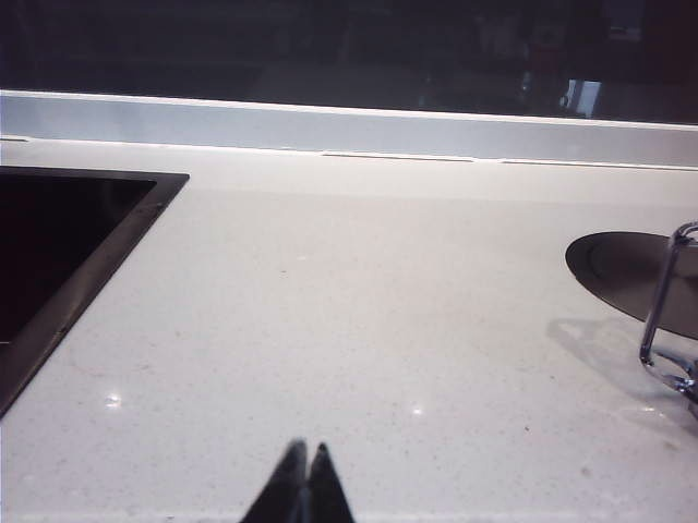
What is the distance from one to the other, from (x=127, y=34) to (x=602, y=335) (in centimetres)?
59.5

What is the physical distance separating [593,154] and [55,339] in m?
0.639

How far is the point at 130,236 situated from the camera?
0.393 metres

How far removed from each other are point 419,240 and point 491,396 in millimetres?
185

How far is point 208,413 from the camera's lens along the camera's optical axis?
0.784ft

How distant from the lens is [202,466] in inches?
8.39

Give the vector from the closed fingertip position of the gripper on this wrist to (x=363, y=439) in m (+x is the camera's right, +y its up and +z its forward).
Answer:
(0.012, -0.044, 0.136)

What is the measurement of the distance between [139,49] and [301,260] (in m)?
0.397

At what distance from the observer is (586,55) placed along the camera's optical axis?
2.030 ft

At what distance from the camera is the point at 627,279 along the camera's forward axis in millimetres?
378

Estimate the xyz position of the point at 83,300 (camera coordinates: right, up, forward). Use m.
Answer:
(-0.173, -0.024, 0.314)

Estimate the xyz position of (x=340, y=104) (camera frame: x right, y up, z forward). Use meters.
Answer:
(-0.022, 0.203, 0.633)

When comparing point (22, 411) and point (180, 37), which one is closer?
point (22, 411)

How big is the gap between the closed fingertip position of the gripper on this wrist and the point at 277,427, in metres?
0.147

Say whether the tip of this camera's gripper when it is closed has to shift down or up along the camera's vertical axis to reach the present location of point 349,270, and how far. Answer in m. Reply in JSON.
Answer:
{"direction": "up", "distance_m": 0.032}

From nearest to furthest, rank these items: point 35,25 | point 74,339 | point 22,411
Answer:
point 22,411
point 74,339
point 35,25

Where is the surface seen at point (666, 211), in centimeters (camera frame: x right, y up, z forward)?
(32.2, 5.3, 51.9)

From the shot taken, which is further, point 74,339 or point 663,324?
point 663,324

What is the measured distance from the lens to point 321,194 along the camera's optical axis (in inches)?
19.83

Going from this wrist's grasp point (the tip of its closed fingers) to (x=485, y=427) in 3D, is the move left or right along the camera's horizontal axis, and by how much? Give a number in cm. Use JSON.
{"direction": "right", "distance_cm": 7.1}

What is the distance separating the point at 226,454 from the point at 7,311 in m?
0.184

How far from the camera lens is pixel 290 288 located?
0.342 meters

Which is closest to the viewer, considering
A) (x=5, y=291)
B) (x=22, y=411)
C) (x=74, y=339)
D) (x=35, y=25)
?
(x=22, y=411)

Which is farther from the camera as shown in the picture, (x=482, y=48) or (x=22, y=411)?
(x=482, y=48)

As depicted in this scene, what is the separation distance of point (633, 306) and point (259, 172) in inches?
15.27

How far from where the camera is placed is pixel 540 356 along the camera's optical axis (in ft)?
0.960

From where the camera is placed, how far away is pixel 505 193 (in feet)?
1.771
